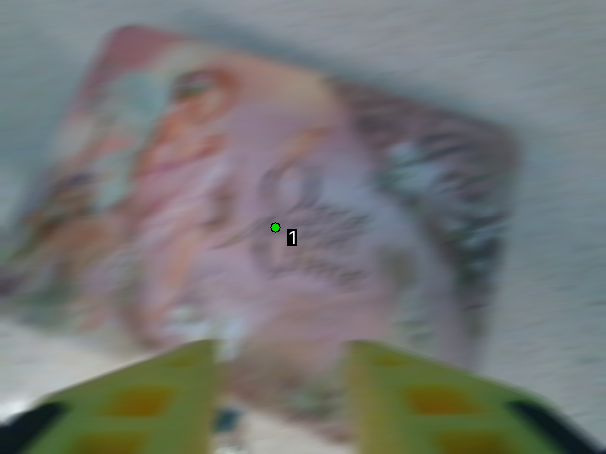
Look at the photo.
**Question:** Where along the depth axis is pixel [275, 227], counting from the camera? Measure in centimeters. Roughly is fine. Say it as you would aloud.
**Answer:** twenty-one centimetres

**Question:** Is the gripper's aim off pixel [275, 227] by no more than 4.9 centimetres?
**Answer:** yes

